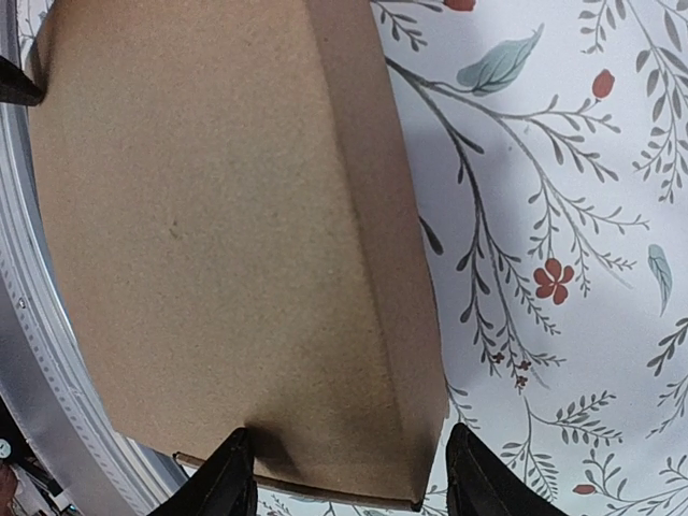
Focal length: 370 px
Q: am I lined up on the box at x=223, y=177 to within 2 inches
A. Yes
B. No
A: B
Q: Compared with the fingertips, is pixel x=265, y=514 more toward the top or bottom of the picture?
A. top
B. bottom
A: B
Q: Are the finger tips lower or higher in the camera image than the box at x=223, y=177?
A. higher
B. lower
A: B
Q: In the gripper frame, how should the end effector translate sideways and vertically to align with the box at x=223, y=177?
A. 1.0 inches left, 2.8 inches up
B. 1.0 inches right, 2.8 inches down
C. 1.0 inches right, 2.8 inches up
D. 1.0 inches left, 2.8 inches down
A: A
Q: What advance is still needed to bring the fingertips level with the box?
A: 0.3 inches
